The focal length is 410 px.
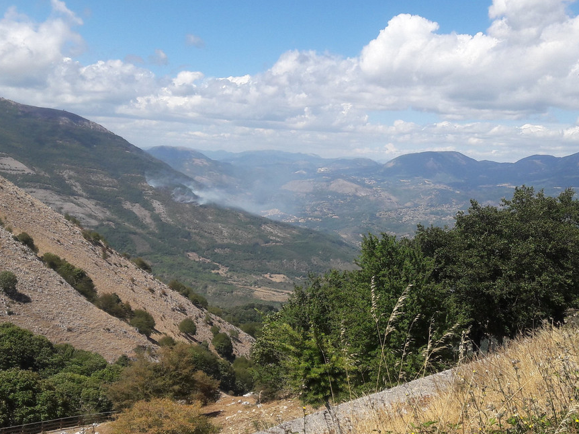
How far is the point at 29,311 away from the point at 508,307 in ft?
150

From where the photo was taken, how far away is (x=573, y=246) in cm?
1816

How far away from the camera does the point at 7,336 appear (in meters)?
35.9

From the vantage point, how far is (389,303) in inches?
596

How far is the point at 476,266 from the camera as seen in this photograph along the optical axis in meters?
19.1

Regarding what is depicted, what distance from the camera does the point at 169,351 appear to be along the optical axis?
2617cm

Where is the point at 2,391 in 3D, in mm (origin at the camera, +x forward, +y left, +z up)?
(26031, 17021, -10350)

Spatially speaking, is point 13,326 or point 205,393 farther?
point 13,326

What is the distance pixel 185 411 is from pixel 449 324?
10256 mm

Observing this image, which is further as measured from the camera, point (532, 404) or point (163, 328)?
point (163, 328)

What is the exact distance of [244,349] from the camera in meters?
62.2

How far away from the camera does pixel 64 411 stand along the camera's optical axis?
2740 cm

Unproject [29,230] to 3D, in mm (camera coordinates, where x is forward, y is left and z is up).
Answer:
(59031, 35355, -1779)

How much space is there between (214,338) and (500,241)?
46.3 m

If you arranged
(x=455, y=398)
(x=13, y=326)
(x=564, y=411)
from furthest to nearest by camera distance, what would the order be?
(x=13, y=326), (x=455, y=398), (x=564, y=411)

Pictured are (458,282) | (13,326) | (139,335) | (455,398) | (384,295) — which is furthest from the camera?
(139,335)

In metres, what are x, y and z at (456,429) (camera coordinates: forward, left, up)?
(3.82, -1.58, -2.00)

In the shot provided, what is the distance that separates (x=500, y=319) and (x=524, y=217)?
5397 millimetres

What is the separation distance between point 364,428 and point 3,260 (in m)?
54.7

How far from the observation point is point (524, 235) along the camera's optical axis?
19.5 metres

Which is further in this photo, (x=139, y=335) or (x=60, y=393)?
(x=139, y=335)

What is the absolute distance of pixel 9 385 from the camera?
86.6ft

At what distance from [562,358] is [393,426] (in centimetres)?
194
